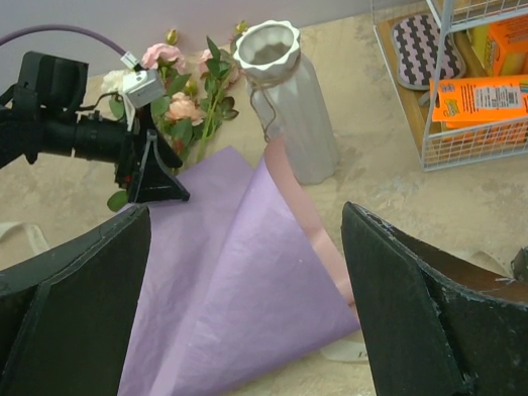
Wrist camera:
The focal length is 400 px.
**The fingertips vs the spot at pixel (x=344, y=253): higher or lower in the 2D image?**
Higher.

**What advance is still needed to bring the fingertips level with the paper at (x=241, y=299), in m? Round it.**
0.07 m.

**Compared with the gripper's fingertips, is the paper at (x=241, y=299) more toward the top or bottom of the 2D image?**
Bottom.

